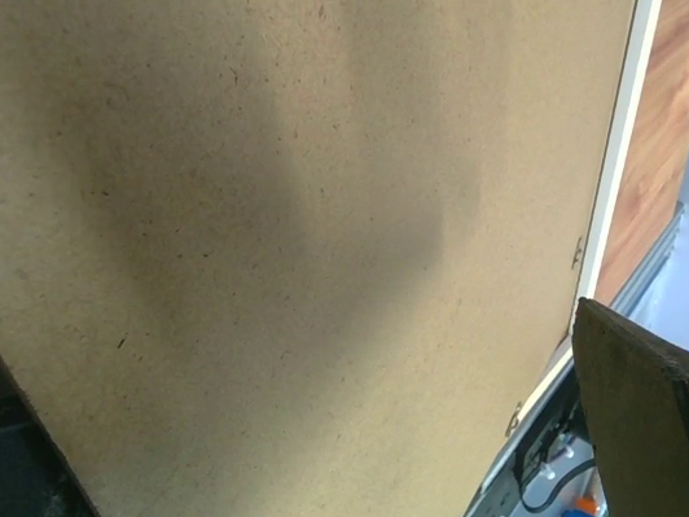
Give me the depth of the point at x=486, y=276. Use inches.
around 10.5in
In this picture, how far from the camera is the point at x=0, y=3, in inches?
around 3.7in
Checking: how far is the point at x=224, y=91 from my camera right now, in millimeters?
around 128mm
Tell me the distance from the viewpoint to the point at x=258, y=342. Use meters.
around 0.160m
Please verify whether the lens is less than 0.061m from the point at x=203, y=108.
no
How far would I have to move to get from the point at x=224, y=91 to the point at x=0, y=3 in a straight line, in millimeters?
around 44mm
